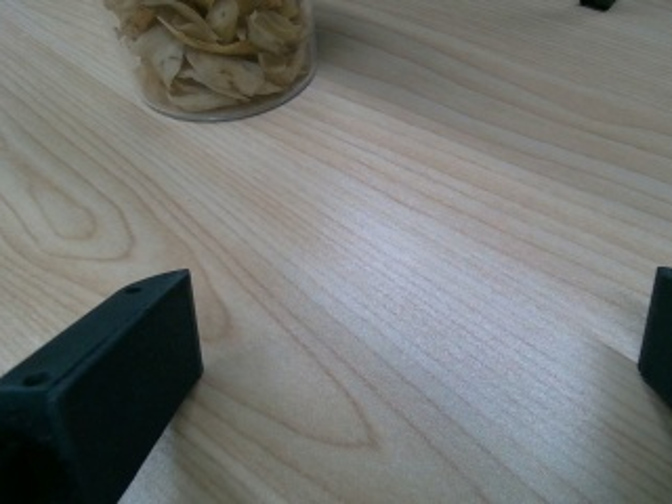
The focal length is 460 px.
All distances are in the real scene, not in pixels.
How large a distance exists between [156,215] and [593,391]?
4.25 inches

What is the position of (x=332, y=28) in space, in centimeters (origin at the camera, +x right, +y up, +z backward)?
(-0.1, 8.5, -17.4)

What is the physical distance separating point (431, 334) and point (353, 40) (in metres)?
0.121

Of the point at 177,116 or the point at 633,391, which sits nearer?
the point at 633,391

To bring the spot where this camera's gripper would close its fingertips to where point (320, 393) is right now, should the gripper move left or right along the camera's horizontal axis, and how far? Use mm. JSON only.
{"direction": "left", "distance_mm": 21}

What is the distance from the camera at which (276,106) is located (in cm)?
14.4

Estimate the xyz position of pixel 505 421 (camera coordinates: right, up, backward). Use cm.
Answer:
(3.2, -3.2, -8.2)

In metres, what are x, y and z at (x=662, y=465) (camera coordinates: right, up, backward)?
(0.058, -0.038, -0.075)

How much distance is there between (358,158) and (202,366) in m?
0.070

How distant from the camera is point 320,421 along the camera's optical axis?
85 millimetres

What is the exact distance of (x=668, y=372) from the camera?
0.235ft

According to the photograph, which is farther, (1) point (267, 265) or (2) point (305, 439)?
(1) point (267, 265)

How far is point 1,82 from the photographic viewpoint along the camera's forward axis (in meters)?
0.160

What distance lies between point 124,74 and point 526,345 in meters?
0.152

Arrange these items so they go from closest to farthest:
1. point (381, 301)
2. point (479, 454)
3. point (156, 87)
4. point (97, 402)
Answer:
point (97, 402)
point (479, 454)
point (381, 301)
point (156, 87)

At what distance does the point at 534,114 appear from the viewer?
0.448 feet

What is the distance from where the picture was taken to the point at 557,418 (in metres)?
0.082

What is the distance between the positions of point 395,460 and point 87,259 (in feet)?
0.276

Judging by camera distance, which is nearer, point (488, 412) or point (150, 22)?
point (488, 412)

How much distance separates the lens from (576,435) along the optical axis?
80mm

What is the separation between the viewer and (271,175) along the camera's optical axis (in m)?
0.126

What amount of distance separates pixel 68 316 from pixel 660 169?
0.153 metres

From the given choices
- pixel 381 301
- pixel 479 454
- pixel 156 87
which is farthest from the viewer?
pixel 156 87

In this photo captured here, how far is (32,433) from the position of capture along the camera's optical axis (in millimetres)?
52

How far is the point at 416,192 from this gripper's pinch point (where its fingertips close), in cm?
2.6

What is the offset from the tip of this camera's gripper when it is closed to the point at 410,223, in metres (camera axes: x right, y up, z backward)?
(0.000, 0.016, -0.002)

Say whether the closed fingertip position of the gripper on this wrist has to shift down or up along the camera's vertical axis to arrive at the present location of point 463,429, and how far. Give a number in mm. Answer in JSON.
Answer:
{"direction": "down", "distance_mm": 24}
